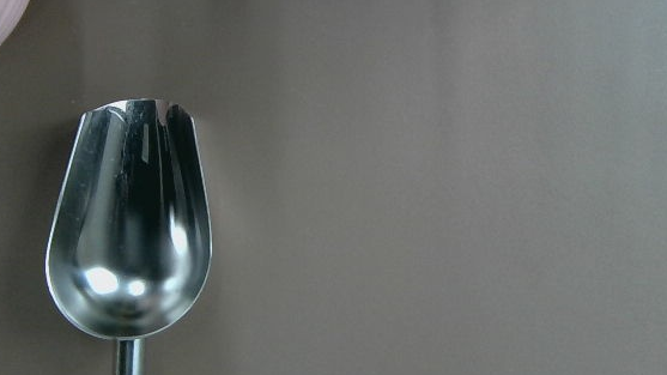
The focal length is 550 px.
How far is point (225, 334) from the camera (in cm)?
37.3
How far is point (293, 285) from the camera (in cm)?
37.5
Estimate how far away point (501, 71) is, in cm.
38.2
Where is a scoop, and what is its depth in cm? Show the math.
Location: (128, 255)
Edges: (49, 241), (204, 280)
Size in pixels = sqrt((204 - 49)^2 + (280 - 241)^2) = 160 px
Actual size: about 9.6 cm
Depth = focal length * actual size / size in pixels = 550 * 9.6 / 160 = 33.0 cm
